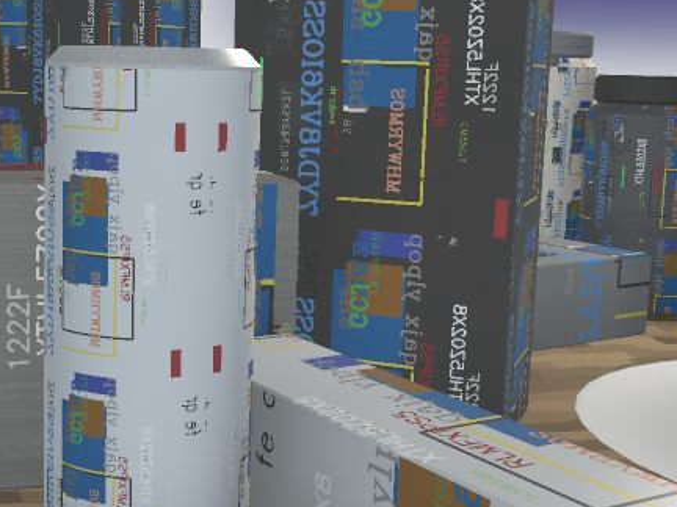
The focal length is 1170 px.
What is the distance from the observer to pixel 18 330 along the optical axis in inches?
13.44

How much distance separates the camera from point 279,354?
1.118 feet

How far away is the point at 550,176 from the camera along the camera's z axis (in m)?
0.682

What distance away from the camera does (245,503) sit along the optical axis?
29.5cm

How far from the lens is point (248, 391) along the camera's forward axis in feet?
0.952

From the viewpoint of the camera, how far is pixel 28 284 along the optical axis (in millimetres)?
340

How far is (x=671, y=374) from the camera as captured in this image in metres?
0.461

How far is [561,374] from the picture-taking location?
52.2 centimetres

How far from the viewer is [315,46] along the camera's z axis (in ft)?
1.339
